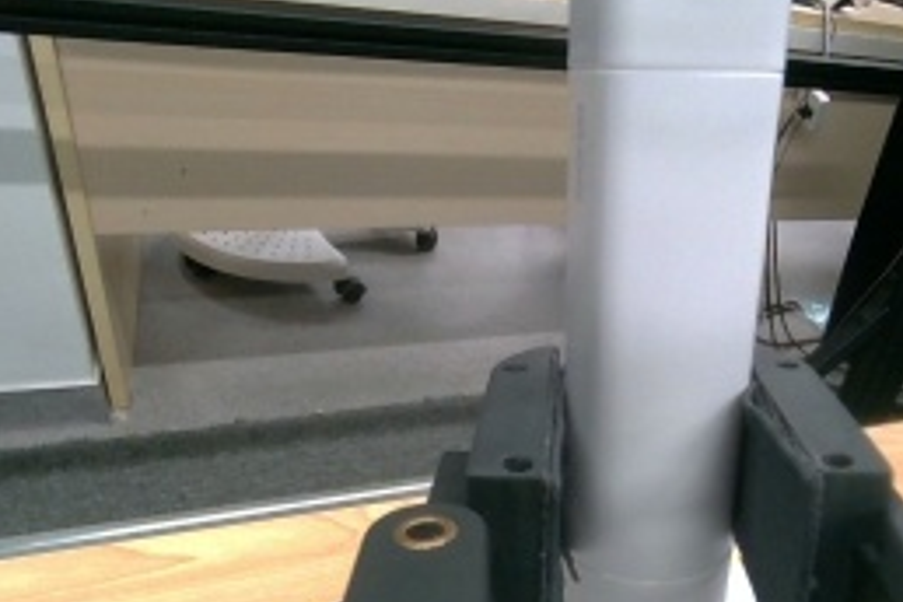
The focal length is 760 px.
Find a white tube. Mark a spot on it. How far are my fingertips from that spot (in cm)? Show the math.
Where the fingertips would meet: pixel (633, 418), depth: about 11.4 cm
White tube: pixel (677, 8), depth: about 7.7 cm
Forward = object depth - fingertip depth = 7.7 - 11.4 = -3.7 cm
Right of the fingertips: about 0.1 cm
Down from the fingertips: about -4.4 cm
Straight-line distance = sqrt(forward^2 + right^2 + down^2) = sqrt((-3.7)^2 + 0.1^2 + (-4.4)^2) = 5.7 cm
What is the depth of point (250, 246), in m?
1.57
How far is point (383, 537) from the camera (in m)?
0.07
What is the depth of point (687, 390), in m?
0.09
